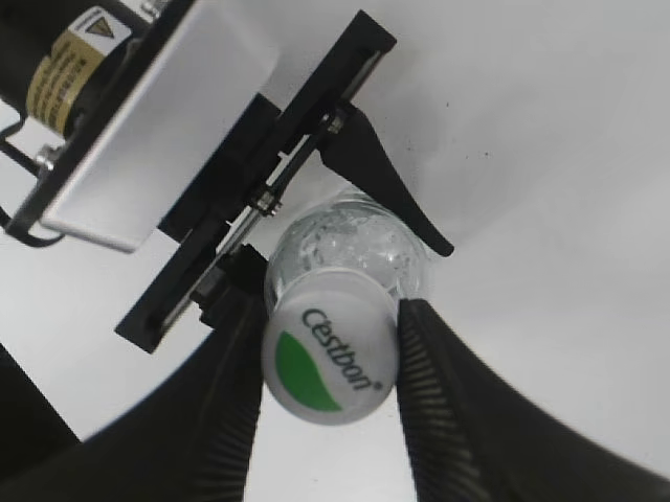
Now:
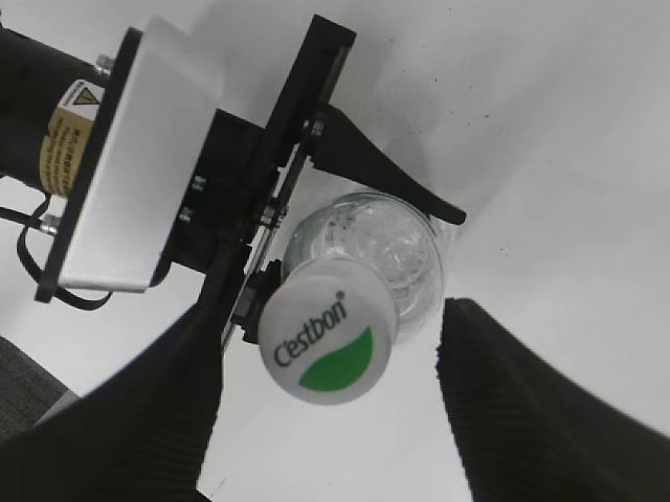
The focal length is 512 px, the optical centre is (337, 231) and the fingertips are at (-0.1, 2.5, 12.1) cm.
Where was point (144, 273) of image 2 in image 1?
[136, 234]
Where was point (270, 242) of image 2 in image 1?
[253, 226]
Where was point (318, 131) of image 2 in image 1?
[336, 128]
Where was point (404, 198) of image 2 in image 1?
[401, 217]
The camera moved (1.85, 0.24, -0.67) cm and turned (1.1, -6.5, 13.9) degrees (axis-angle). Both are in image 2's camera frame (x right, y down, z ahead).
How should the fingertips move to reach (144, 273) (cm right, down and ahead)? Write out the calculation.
In image 1: (136, 234)
Lens distortion: small
Corrected for the turn = (136, 234) rotated by (-1.1, 6.5, -13.9) degrees = (207, 283)
Parallax in x = 207 - 144 = 63 px
Pixels from centre = 207 - 337 = -130 px
Depth = (focal length * move right - pixels from centre * move ahead) / parallax = (512 * 1.85 - (-130) * (-0.67)) / 63 = (947.2 - 87.1) / 63 = 860.1 / 63 = 13.7 cm
Right of the camera = (x - centre x) * depth / focal length = (144 - 337) * 13.7 / 512 = -5.2 cm
Down from the camera = (y - centre y) * depth / focal length = (273 - 231) * 13.7 / 512 = 1.1 cm
From the fingertips = (right, down, depth) - fingertips = (-5.2, 1.1, 13.7) - (-0.1, 2.5, 12.1) = (-5.1, -1.4, 1.6) cm
Between the fingers? no
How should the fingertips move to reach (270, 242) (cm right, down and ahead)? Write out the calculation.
In image 1: (253, 226)
Lens distortion: small
Corrected for the turn = (253, 226) rotated by (-1.1, 6.5, -13.9) degrees = (314, 249)
Parallax in x = 314 - 270 = 44 px
Pixels from centre = 314 - 337 = -23 px
Depth = (focal length * move right - pixels from centre * move ahead) / parallax = (512 * 1.85 - (-23) * (-0.67)) / 44 = (947.2 - 15.41) / 44 = 931.79 / 44 = 21.2 cm
Right of the camera = (x - centre x) * depth / focal length = (270 - 337) * 21.2 / 512 = -2.8 cm
Down from the camera = (y - centre y) * depth / focal length = (242 - 231) * 21.2 / 512 = 0.5 cm
From the fingertips = (right, down, depth) - fingertips = (-2.8, 0.5, 21.2) - (-0.1, 2.5, 12.1) = (-2.7, -2.0, 9.1) cm
Between the fingers? no
